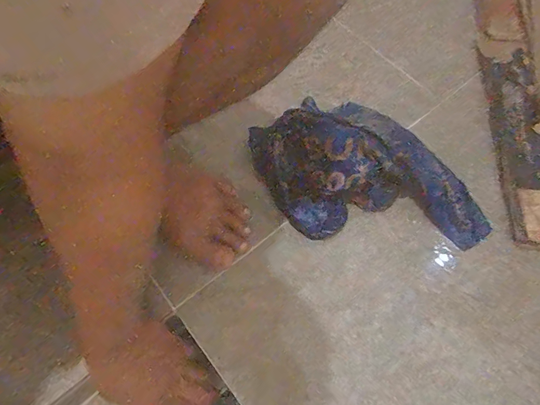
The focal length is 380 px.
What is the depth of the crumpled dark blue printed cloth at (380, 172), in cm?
50.6
